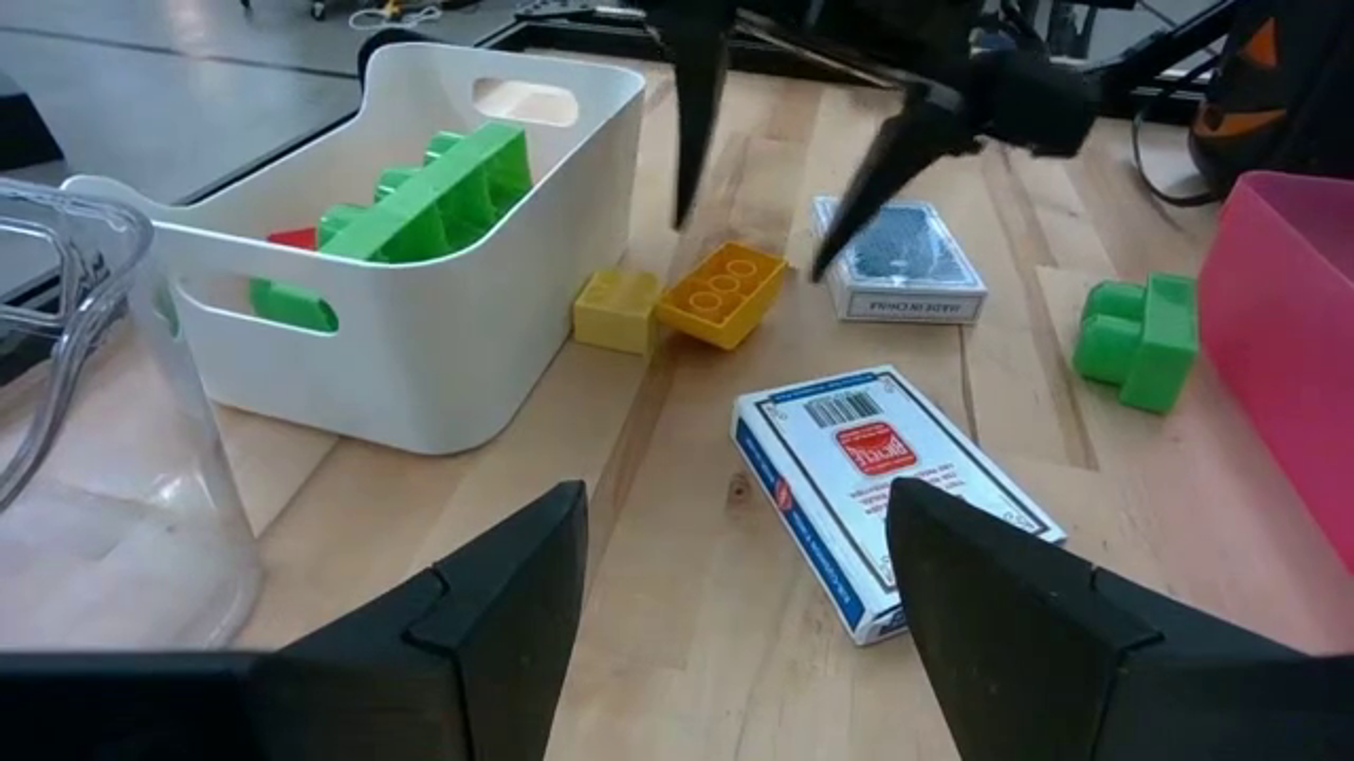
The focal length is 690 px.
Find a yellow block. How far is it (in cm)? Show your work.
Location: (614, 307)
Endpoints: (574, 306), (651, 314)
Apparent span = √((651 - 574)² + (314 - 306)²) = 77 px
Actual span ≈ 3.2 cm
Depth = focal length · actual span / apparent span = 690 · 3.2 / 77 = 28.7 cm
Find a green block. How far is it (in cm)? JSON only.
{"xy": [1135, 351], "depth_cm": 26.7}
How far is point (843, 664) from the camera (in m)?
0.191
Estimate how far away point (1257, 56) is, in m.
0.395
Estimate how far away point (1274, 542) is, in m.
0.230
